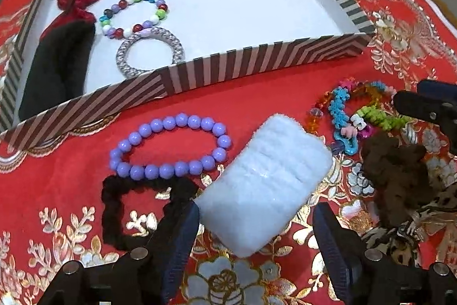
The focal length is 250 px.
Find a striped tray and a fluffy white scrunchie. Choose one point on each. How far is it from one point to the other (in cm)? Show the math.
Striped tray: pixel (217, 68), depth ~ 15.9 cm
Fluffy white scrunchie: pixel (281, 166), depth ~ 13.0 cm
Offset in the image plane ~ 7.6 cm
Depth offset = 15.9 - 13.0 = 2.9 cm
Distance = sqrt(offset in the image plane**2 + depth offset**2) = sqrt(7.6**2 + 2.9**2) = 8.1 cm
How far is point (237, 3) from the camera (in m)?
0.213
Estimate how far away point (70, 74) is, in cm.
14.8
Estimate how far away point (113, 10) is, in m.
0.189
